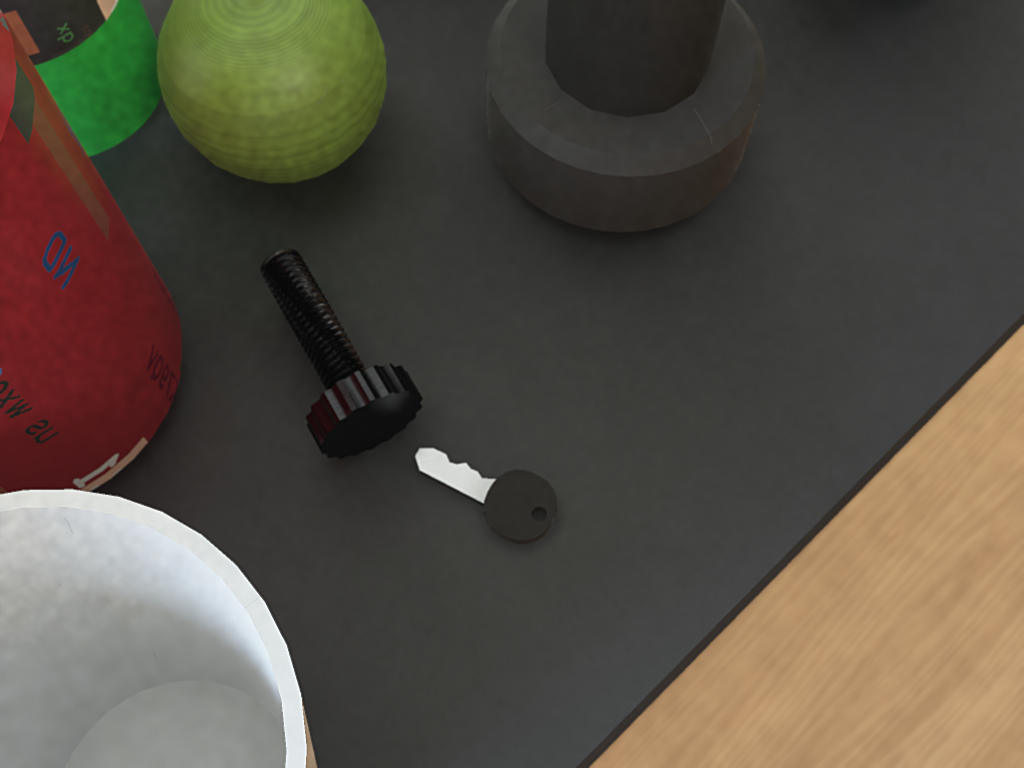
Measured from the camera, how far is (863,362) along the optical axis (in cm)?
29.2

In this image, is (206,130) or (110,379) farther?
(206,130)

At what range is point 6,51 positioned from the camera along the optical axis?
0.19 metres

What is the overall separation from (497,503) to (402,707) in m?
0.06

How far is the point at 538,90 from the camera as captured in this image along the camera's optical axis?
11.28 inches

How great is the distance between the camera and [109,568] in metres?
0.20

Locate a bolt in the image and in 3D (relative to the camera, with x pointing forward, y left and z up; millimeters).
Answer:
[351,392], at (258, 39, -2)

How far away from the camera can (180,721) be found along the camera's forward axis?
249 millimetres

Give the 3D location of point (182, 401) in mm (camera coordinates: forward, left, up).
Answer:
(287, 89, -5)

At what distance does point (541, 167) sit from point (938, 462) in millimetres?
747

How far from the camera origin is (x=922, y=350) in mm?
294

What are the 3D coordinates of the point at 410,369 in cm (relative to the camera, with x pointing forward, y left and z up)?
(29.1, 2.8, 0.4)

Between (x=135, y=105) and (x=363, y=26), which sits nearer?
(x=363, y=26)

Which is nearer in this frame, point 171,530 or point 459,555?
point 171,530

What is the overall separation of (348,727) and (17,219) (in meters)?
0.14

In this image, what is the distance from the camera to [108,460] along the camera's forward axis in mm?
265

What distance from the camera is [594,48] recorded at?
263mm

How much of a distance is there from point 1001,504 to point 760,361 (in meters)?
0.72
